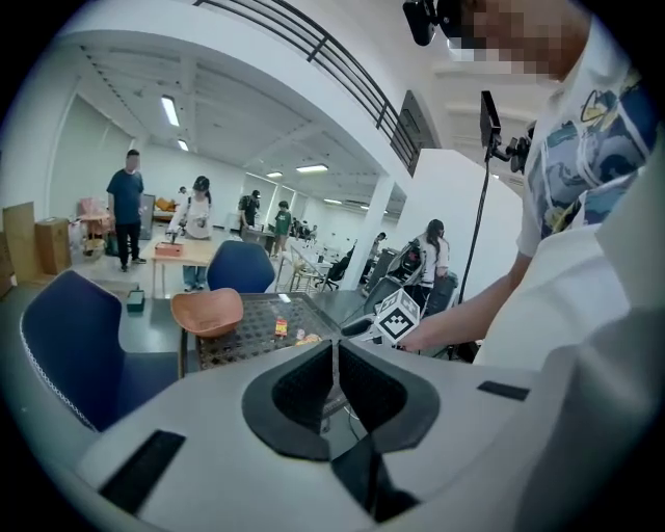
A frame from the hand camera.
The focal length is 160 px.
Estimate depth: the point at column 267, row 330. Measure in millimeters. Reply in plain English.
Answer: The estimated depth of the point at column 267, row 330 from the camera is 564 millimeters.
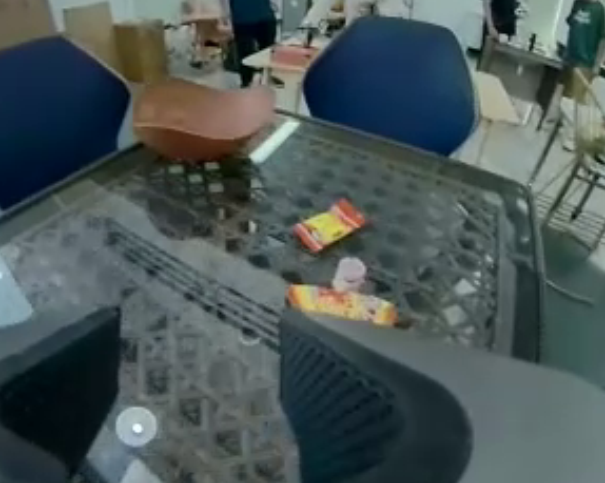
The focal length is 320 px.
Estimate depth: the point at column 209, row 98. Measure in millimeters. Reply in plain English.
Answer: The estimated depth of the point at column 209, row 98 from the camera is 529 millimeters.
